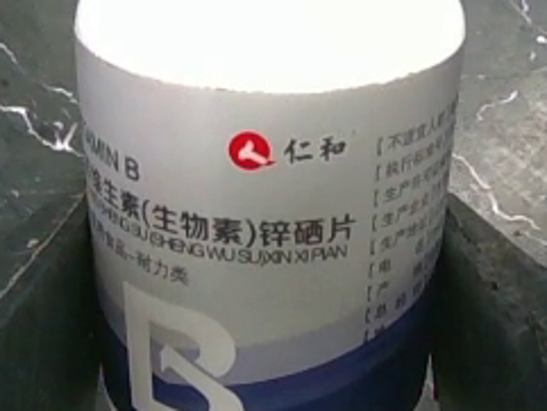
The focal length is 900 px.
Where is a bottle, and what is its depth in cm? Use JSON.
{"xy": [273, 48], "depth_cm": 9.5}
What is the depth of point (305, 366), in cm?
11.0
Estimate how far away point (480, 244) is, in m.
0.115
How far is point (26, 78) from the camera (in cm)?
24.4
